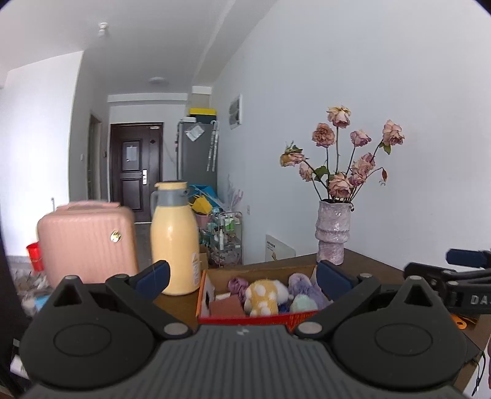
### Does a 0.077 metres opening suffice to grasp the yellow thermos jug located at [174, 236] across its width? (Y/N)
N

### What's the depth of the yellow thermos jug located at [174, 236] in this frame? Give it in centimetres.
58.1

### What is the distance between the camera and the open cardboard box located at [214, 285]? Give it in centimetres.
62.0

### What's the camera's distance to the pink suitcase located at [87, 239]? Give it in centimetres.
49.4

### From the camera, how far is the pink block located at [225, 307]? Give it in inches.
19.0

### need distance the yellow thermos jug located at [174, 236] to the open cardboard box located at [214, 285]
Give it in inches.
7.1

